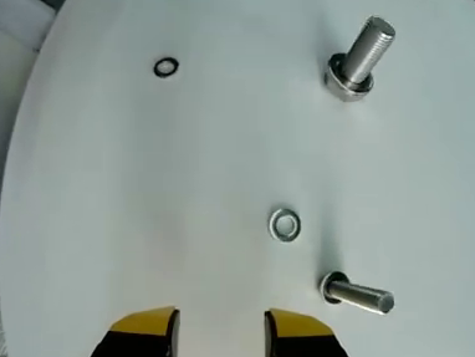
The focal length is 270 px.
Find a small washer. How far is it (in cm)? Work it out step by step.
Position in the image: (284, 222)
Endpoints: (284, 208), (284, 241)
Span in pixels = 241 - 208 = 33 px
Real span ≈ 1.9 cm
Depth = focal length × real span / span in pixels = 270 × 1.9 / 33 = 15.5 cm
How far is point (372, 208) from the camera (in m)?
0.148
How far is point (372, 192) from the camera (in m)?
0.150
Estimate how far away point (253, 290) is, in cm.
14.2
